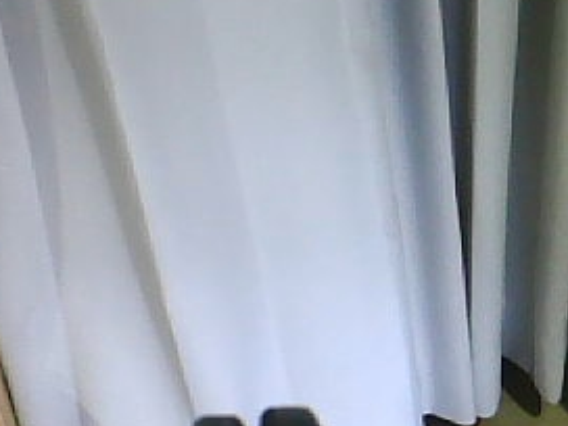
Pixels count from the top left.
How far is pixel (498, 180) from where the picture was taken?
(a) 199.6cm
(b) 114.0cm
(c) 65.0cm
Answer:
b
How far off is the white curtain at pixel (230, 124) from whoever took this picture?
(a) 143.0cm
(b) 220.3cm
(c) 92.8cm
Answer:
c
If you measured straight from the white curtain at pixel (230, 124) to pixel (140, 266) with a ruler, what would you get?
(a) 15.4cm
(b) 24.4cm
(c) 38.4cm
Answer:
a
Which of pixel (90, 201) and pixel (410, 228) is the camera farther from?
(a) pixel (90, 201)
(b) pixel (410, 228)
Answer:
b
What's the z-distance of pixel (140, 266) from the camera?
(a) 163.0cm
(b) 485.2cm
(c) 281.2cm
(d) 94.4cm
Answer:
d
